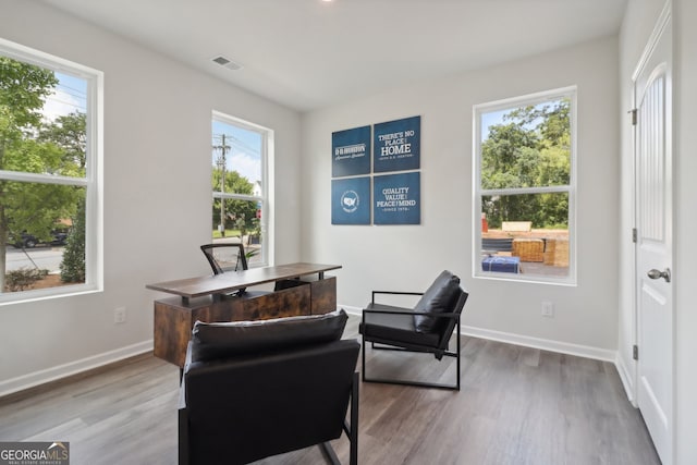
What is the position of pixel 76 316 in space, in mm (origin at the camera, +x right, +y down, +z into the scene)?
(-2218, 684, 2748)

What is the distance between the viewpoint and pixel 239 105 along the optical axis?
408 cm

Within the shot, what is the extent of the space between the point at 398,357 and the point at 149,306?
94.9 inches

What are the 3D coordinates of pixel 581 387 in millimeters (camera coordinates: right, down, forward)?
(1725, 1147, 2498)

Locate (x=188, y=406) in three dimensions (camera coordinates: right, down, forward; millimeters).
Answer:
(-578, 632, 1221)

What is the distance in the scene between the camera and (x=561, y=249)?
327 cm

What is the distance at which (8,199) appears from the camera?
2.47 metres

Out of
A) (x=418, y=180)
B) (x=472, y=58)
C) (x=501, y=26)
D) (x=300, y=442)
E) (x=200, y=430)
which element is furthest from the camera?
(x=418, y=180)

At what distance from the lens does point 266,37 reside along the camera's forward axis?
299 centimetres

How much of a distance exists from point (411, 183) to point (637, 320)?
2.44m

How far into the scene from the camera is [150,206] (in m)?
3.23

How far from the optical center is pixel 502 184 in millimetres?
3541

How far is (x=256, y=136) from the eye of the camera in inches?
177

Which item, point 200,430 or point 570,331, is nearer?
point 200,430

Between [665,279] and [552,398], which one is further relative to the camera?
[552,398]

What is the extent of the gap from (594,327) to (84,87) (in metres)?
4.94

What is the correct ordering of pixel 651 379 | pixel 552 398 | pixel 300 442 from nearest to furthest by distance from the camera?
pixel 300 442, pixel 651 379, pixel 552 398

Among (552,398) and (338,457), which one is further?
(552,398)

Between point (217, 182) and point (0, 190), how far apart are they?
1825 millimetres

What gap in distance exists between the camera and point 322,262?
4836 mm

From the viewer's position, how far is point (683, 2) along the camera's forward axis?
1425 mm

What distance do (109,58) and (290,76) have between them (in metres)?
1.68

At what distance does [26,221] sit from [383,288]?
3.46 meters
